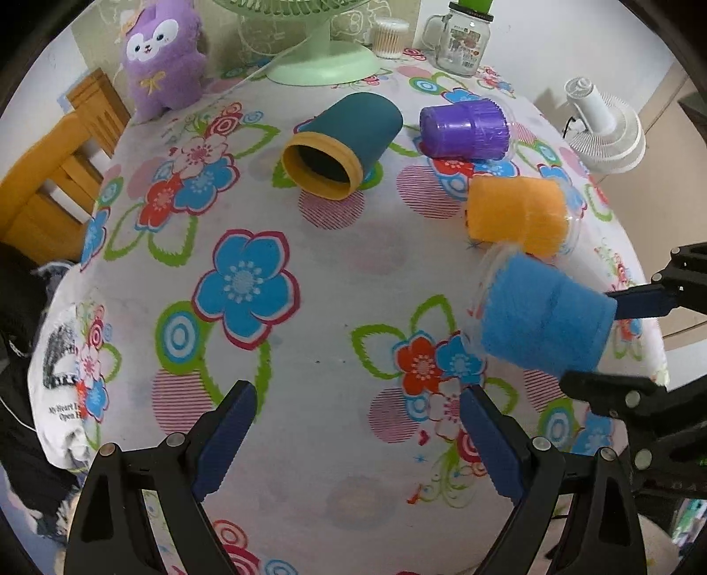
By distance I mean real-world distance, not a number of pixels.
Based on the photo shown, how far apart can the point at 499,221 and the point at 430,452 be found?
0.170m

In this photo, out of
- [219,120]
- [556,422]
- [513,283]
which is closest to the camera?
[513,283]

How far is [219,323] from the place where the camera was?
18.1cm

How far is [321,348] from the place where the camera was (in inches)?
7.10

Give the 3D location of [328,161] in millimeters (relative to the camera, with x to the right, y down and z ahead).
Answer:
(-24, -129, 213)

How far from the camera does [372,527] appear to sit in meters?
0.145

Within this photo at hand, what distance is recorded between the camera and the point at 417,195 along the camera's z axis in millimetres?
220

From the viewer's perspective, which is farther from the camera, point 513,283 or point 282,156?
point 282,156

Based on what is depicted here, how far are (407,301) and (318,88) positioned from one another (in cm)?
30.8

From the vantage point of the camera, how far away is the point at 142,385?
0.535ft

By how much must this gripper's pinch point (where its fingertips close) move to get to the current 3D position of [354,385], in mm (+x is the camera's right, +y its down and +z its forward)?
(-1, 16, 44)

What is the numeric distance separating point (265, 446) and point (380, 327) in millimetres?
115

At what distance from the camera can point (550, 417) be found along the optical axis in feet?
0.557

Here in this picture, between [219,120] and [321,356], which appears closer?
[321,356]

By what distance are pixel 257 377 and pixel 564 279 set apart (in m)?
0.199

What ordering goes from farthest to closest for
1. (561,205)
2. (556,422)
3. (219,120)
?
(219,120)
(556,422)
(561,205)

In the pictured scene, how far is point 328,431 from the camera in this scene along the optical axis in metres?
0.165

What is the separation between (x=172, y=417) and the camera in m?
0.159

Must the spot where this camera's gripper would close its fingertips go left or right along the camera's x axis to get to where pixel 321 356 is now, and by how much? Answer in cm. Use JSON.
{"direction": "left", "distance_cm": 2.3}

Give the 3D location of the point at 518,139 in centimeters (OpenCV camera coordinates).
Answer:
(21.7, -22.5, 26.2)

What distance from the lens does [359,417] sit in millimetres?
169

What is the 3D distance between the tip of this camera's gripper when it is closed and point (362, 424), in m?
0.056

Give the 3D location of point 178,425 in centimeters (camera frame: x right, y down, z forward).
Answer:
(-13.3, 8.8, 15.8)

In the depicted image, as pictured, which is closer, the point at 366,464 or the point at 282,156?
the point at 366,464

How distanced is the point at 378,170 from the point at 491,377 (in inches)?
7.84

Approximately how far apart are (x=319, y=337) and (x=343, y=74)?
352mm

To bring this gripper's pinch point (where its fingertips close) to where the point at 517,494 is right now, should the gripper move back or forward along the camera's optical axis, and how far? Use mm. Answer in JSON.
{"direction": "back", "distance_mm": 75}
